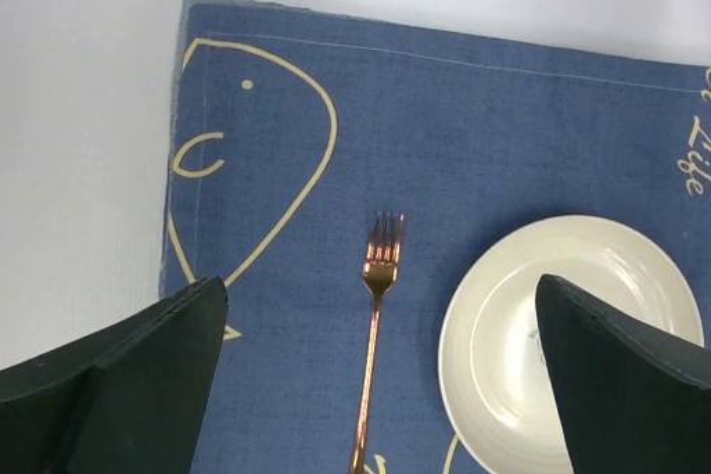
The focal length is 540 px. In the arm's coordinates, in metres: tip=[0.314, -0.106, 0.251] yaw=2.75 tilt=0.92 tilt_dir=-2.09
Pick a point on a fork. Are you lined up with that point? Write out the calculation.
Fork: pixel (372, 361)
Spot straight below the gripper: (328, 261)
Gap right in the picture ≈ 0.031 m
Gap up in the picture ≈ -0.070 m
Picture right, in the arm's axes = (cos(yaw), sin(yaw)) = (cos(2.75), sin(2.75)) = (-0.924, 0.382)
Picture up, in the arm's axes = (-sin(yaw), cos(yaw)) = (-0.382, -0.924)
Move = gap right × picture right + gap up × picture up = 0.031 × (-0.924, 0.382) + (-0.070) × (-0.382, -0.924) = (-0.002, 0.077) m
Goal = tip + move = (0.314, -0.106) + (-0.002, 0.077) = (0.312, -0.029) m
Distance to move = √((-0.002)² + 0.077²) = 0.077 m
Lined up (within 0.02 m)? 0.077 ≥ 0.02, so no
